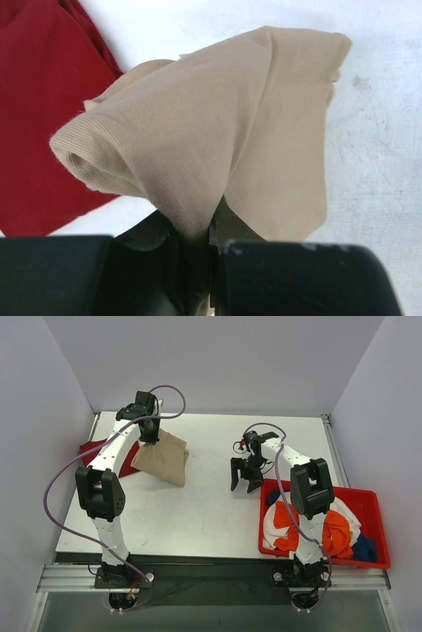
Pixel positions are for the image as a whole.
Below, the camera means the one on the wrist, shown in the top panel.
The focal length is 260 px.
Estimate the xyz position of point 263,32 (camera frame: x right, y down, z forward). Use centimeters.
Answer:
(4.2, -10.1, 20.3)

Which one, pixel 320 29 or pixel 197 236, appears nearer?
pixel 197 236

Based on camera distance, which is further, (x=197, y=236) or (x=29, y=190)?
(x=29, y=190)

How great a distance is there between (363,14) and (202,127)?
0.237 meters

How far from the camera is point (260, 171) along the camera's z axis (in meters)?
0.255

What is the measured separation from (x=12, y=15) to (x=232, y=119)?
0.275 meters

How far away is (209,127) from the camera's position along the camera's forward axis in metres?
0.117

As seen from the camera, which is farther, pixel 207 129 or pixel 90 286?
pixel 207 129

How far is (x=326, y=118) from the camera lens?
0.913 feet

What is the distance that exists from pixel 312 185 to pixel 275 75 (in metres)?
0.131

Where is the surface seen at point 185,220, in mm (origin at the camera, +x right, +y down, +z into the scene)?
(-8, 21, 90)

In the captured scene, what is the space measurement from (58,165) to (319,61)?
0.302 meters

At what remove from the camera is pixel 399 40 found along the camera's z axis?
0.250 m

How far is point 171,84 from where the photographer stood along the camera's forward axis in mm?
113

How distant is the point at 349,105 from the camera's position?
0.893ft

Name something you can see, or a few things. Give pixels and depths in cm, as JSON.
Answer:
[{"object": "tan tee", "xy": [263, 132], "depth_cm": 24.8}]

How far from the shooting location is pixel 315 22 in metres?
0.252

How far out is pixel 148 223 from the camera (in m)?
0.088
